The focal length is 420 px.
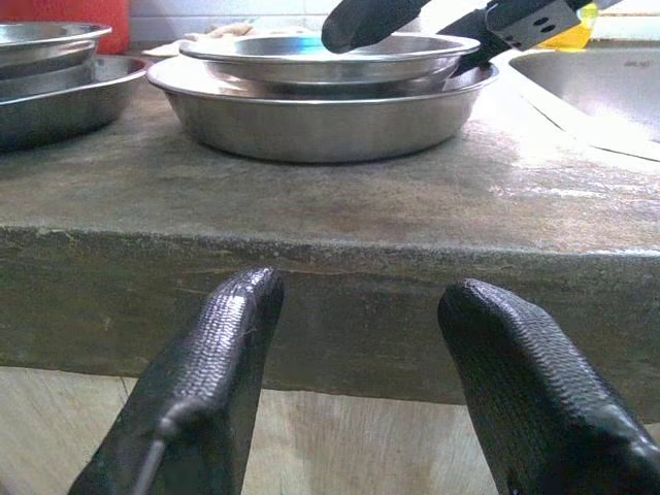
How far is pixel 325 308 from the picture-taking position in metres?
0.15

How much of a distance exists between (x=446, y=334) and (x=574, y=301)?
0.06m

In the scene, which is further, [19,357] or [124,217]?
[19,357]

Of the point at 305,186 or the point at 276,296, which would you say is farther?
the point at 305,186

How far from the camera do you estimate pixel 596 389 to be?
6.0 cm

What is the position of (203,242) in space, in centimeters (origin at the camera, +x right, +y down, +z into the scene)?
(-4.5, -0.1, 14.3)

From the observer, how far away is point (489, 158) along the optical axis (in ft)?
0.67

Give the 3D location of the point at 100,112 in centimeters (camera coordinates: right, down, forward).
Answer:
(-13.6, -7.7, 24.1)

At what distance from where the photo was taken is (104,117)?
0.811 feet

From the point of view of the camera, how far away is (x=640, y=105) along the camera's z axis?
0.58 meters

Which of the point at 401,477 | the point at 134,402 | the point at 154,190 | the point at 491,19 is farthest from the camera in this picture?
the point at 401,477

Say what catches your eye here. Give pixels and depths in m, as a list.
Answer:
- worktop [330,206]: 0.159 m

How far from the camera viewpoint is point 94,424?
0.853 ft

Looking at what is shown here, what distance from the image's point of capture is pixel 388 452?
24.2 centimetres

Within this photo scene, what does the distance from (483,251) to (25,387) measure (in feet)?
0.86

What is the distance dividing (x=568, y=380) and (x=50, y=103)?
0.802 ft

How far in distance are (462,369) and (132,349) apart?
0.467ft

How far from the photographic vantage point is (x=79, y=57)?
0.729 ft
